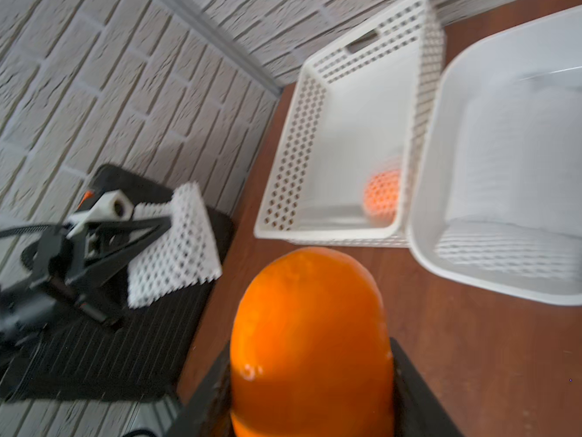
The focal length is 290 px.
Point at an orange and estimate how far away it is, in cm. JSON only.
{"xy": [309, 344], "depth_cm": 7.1}
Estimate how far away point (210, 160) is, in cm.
73.6
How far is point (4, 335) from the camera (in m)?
0.249
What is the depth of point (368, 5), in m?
0.520
